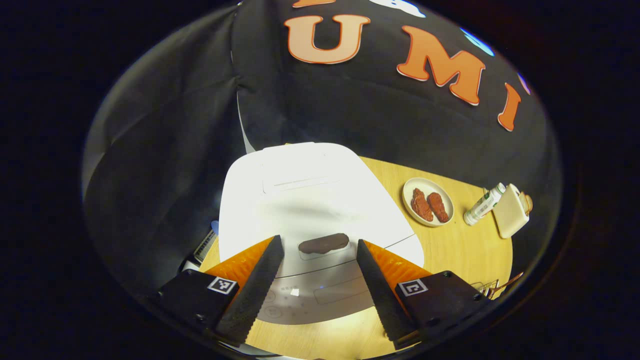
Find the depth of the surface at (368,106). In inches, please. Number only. 18.8
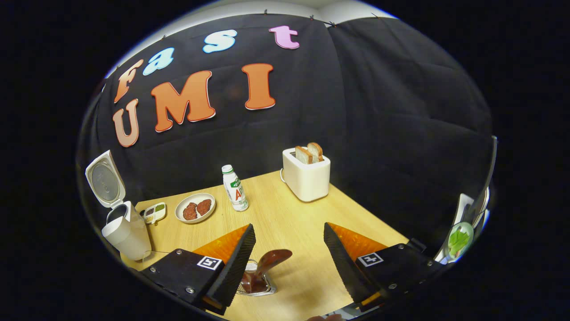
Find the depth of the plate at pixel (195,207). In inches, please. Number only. 19.5
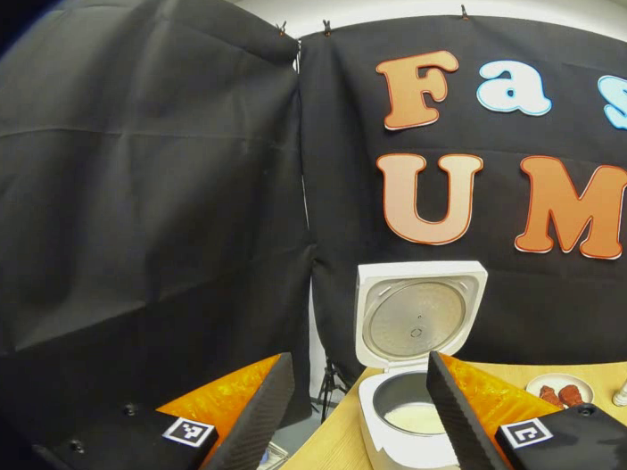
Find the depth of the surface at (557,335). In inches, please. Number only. 21.8
